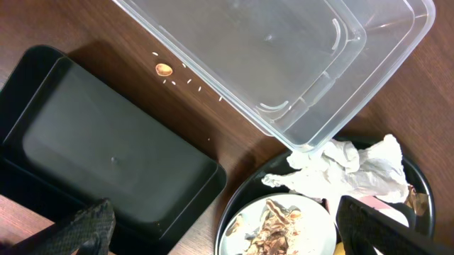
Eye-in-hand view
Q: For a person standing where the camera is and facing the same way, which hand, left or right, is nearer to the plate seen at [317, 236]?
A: Right
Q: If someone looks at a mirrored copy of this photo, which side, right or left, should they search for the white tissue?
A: Left
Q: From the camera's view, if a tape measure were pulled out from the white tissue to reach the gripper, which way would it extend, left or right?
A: Left
